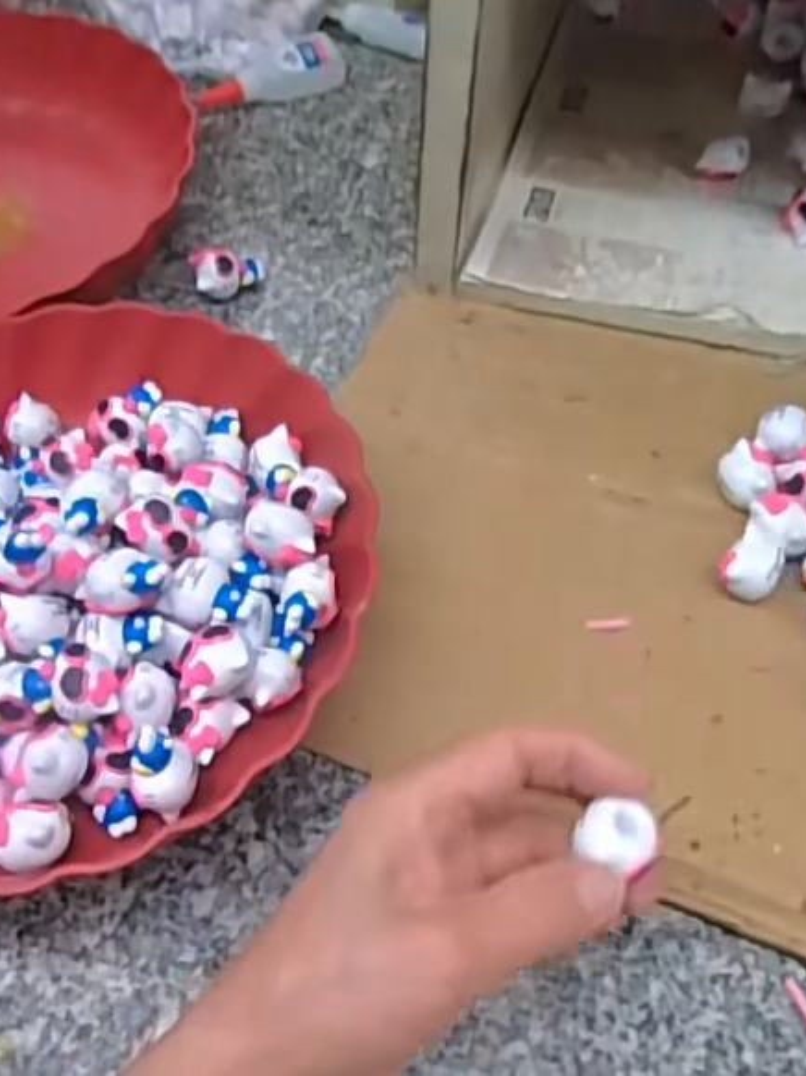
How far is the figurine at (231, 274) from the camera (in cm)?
51.5
